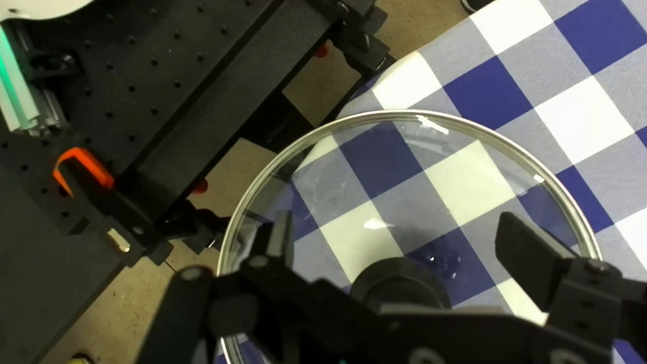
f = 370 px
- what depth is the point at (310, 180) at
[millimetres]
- 269 mm
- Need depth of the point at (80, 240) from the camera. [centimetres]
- 29.8 cm
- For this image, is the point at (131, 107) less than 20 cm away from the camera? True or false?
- false
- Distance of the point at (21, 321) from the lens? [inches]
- 12.0 in
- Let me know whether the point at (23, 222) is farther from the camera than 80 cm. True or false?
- false
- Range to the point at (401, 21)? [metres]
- 0.955 m
